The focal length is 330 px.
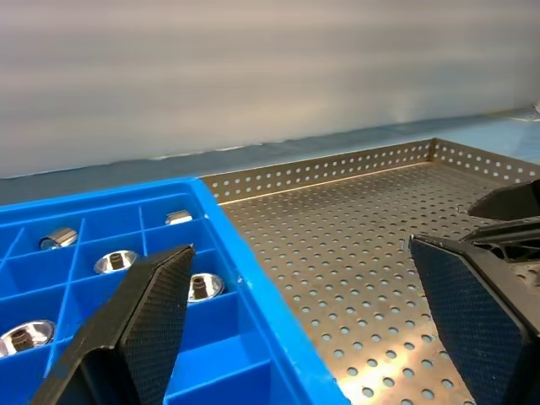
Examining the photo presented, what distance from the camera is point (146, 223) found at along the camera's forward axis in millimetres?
320

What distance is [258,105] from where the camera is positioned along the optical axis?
0.626 metres

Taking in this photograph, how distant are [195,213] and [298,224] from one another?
0.396 ft

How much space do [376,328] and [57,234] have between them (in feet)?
0.888

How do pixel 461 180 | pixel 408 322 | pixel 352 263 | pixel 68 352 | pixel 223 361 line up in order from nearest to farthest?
pixel 68 352, pixel 223 361, pixel 408 322, pixel 352 263, pixel 461 180

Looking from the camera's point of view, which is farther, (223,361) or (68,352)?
(223,361)

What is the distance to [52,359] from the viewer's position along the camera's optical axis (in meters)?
0.166

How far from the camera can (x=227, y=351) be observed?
0.681ft

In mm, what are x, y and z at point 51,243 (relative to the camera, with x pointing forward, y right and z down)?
(278, -185, 33)

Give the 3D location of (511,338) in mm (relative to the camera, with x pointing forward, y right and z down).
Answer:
(61, 45, 25)

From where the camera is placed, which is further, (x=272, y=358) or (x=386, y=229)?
(x=386, y=229)

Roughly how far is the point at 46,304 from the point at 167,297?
0.183 m

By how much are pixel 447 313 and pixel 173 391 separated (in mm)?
161

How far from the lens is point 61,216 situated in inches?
11.63

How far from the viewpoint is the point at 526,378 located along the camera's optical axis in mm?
60

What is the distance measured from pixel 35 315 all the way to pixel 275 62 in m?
0.535

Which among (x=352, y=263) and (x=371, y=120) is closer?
(x=352, y=263)

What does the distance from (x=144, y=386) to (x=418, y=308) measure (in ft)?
0.786

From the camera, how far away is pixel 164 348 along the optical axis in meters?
0.077

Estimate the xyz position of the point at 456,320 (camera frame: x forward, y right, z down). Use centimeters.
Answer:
(7.9, 4.5, 2.8)

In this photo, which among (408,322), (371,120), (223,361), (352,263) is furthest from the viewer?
(371,120)

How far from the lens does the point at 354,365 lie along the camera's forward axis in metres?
0.211

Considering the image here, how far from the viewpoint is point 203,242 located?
0.291m
